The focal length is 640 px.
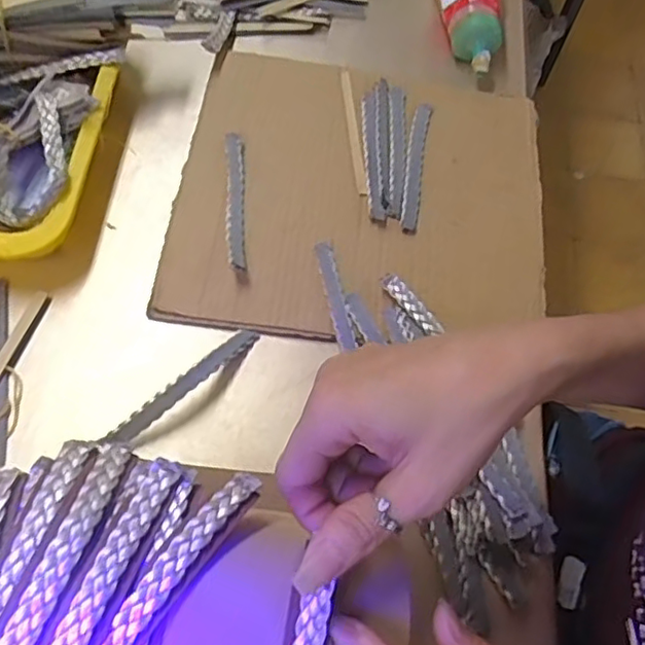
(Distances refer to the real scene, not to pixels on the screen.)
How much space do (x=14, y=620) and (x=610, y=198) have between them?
1.521 metres

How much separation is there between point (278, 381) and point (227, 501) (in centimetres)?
14.6

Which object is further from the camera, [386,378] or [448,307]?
[448,307]

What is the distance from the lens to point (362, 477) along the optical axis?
0.290 meters

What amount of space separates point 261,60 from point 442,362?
411 mm

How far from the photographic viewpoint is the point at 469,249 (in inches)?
19.53

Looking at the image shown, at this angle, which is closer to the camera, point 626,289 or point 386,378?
point 386,378

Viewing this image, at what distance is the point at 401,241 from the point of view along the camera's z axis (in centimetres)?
48.9

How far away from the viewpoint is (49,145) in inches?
18.03

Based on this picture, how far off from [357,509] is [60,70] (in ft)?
1.403

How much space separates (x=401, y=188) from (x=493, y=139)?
0.338ft

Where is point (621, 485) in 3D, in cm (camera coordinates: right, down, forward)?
(19.7, 10.7, 41.8)

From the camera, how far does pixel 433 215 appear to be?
0.504 metres

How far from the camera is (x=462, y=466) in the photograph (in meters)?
0.249

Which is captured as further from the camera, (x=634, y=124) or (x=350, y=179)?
(x=634, y=124)

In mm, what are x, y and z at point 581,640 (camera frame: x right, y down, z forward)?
(157, 192, 388)

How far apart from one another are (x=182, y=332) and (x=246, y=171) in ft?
0.467

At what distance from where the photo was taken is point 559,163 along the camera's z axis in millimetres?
1490

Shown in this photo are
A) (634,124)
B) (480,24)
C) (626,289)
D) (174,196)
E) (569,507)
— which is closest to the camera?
(569,507)

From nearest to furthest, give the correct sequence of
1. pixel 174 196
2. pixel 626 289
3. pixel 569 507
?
1. pixel 569 507
2. pixel 174 196
3. pixel 626 289

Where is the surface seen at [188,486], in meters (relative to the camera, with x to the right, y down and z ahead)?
(-0.062, 0.076, 0.304)

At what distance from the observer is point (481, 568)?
0.390 meters

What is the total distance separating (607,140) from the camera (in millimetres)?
1547
